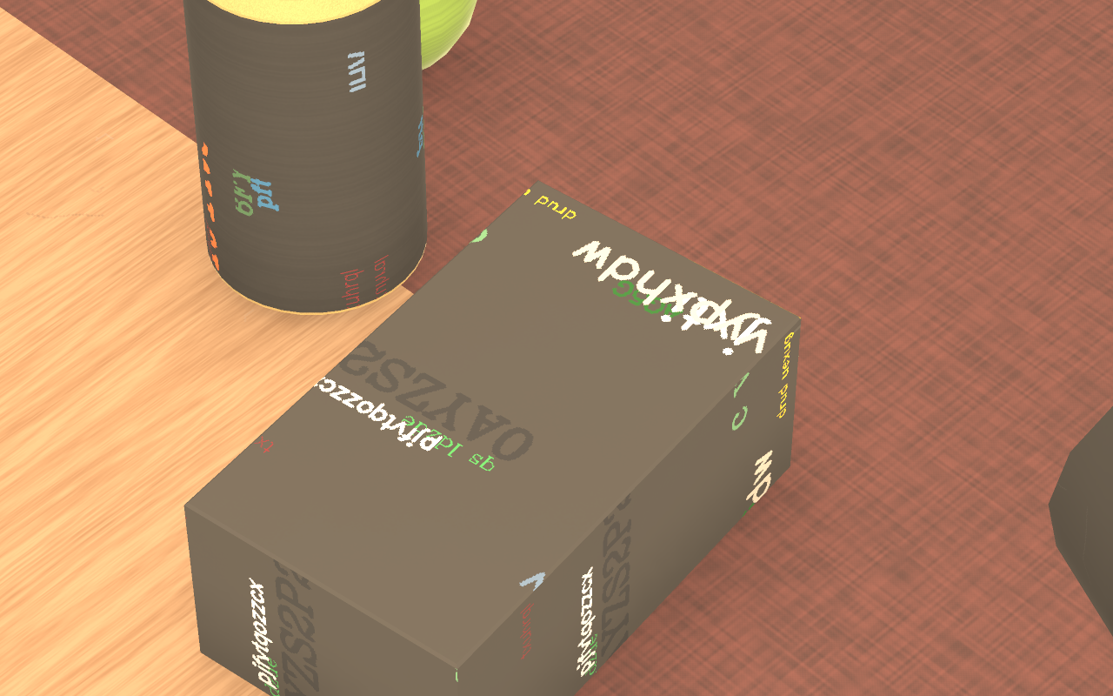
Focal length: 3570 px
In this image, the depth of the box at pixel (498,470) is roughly 92.8 cm.
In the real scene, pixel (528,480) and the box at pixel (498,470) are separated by 0.9 cm, point to point.
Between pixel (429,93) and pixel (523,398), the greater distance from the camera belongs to pixel (429,93).
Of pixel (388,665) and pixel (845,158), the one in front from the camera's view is pixel (388,665).
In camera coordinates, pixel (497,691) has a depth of 91.1 cm.
